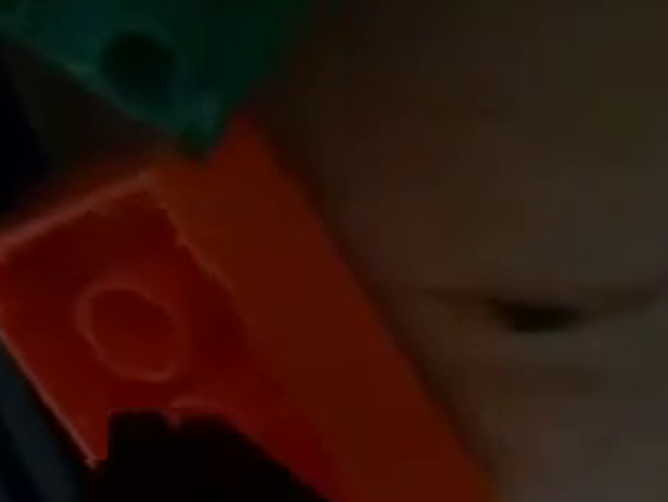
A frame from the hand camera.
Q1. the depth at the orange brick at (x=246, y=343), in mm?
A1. Approximately 112 mm.

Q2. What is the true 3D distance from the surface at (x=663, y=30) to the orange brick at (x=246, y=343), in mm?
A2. Approximately 48 mm.

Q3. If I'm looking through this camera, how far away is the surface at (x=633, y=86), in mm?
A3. Approximately 105 mm.

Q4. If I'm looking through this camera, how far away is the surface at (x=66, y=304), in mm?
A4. Approximately 113 mm.

